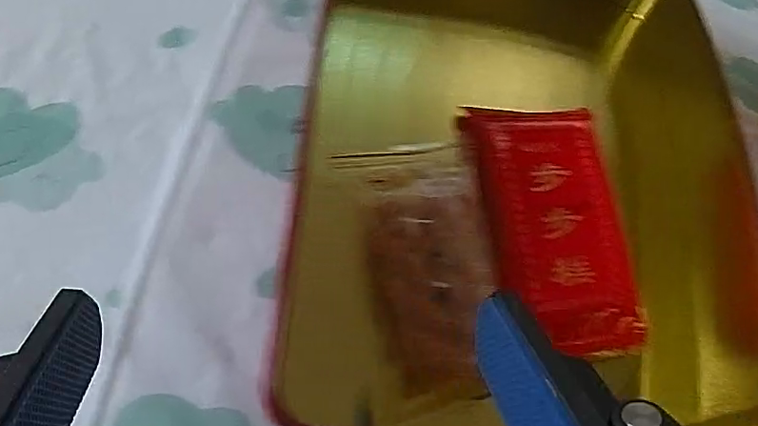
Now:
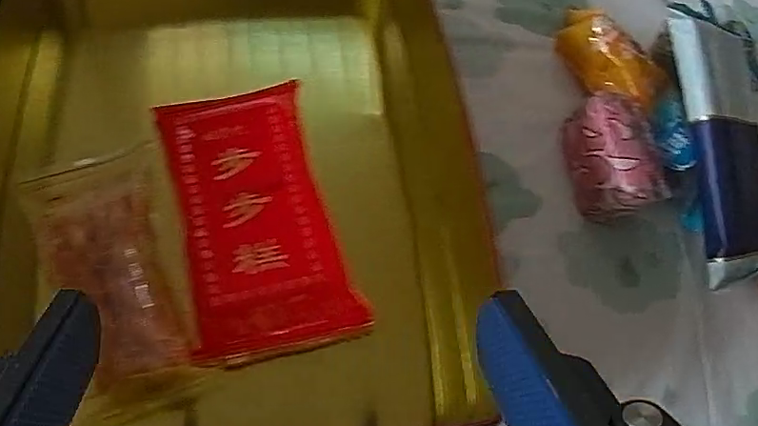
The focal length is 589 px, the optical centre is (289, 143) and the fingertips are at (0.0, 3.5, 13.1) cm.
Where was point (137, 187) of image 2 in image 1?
[465, 184]
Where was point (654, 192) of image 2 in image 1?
out of view
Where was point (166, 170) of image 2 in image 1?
[479, 171]
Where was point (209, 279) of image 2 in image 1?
[533, 286]
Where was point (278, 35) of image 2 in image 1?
[546, 59]
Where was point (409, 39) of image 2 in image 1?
[664, 91]
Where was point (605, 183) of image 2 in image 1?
out of view
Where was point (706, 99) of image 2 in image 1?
out of view
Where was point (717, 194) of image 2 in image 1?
out of view
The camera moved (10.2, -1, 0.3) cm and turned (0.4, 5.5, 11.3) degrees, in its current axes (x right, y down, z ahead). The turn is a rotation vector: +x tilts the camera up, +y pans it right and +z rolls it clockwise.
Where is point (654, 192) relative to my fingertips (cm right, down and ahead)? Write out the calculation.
Match in image 1: out of view, so can't triangulate
Estimated depth: about 20.2 cm
Right of the camera: about 14.6 cm
Down from the camera: about 2.0 cm
From the fingertips = (right, down, depth) - fingertips = (14.6, 2.0, 20.2) - (0.0, 3.5, 13.1) = (14.6, -1.5, 7.1) cm
Would closing now pinch that exact spot? no
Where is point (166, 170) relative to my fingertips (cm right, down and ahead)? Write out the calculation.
Match in image 1: (479, 171)
Lens distortion: small
Corrected for the turn = (479, 171) rotated by (-0.4, -5.5, -11.3) degrees = (421, 143)
Parallax in x = 421 - 166 = 255 px
Pixels from centre = 421 - 289 = 132 px
Depth = (focal length * move right - pixels from centre * move ahead) / parallax = (589 * 10.2 - 132 * 0.3) / 255 = (6007.8 - 39.6) / 255 = 5968.2 / 255 = 23.4 cm
Right of the camera = (x - centre x) * depth / focal length = (166 - 289) * 23.4 / 589 = -4.9 cm
Down from the camera = (y - centre y) * depth / focal length = (170 - 143) * 23.4 / 589 = 1.1 cm
From the fingertips = (right, down, depth) - fingertips = (-4.9, 1.1, 23.4) - (0.0, 3.5, 13.1) = (-4.9, -2.4, 10.3) cm
Would closing now pinch that exact spot? no
